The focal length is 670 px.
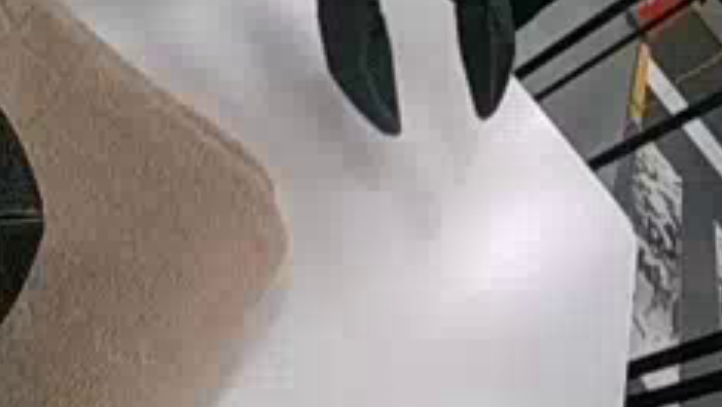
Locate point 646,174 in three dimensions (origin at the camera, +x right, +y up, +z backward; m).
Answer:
(1.488, 0.153, -3.783)

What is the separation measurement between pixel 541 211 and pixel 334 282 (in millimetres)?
297

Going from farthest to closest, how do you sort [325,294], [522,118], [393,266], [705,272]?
[705,272] → [522,118] → [393,266] → [325,294]

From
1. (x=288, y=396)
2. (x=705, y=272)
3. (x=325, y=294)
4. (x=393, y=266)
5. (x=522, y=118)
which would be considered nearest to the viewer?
(x=288, y=396)

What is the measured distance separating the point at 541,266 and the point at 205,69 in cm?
32.6

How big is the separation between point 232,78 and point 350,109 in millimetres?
104

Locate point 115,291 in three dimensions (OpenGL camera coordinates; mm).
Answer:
(-90, -32, -236)

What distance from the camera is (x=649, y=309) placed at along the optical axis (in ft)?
9.634

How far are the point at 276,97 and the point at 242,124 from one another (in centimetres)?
4.6

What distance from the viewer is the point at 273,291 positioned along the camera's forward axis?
34.4cm

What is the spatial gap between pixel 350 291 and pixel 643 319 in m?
2.722

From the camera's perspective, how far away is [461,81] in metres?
0.640

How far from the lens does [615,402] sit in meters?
0.549

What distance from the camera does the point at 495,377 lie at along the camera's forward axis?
44.9cm

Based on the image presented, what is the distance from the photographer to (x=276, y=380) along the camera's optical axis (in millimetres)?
318

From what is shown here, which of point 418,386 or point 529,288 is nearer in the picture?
point 418,386

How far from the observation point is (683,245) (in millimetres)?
3638

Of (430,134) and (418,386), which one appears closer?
(418,386)

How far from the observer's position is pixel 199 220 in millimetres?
261

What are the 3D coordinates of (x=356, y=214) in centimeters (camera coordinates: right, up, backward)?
(-0.4, -0.7, -42.6)

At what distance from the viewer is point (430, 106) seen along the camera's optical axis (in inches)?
22.36

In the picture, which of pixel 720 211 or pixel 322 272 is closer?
pixel 322 272

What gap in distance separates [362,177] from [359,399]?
15.5 cm
